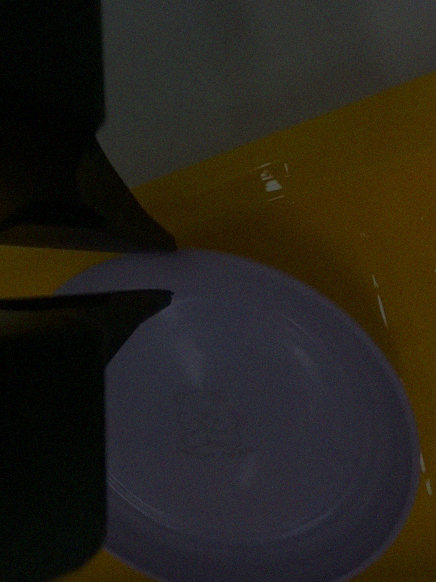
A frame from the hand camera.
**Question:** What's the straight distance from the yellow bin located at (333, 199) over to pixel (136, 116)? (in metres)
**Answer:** 0.116 m.

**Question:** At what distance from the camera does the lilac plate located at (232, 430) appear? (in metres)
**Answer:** 0.200 m.

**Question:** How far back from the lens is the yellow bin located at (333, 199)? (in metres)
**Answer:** 0.195 m.

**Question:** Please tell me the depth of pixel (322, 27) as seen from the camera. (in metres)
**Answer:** 0.188 m.

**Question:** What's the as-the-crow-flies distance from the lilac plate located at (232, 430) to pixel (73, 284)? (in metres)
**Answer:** 0.107 m.

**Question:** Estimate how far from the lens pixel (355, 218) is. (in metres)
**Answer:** 0.193 m.

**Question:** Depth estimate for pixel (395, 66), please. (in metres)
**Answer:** 0.183 m.

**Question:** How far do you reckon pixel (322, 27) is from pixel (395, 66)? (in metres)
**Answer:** 0.039 m.

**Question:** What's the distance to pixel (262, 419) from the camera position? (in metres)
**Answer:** 0.194 m.

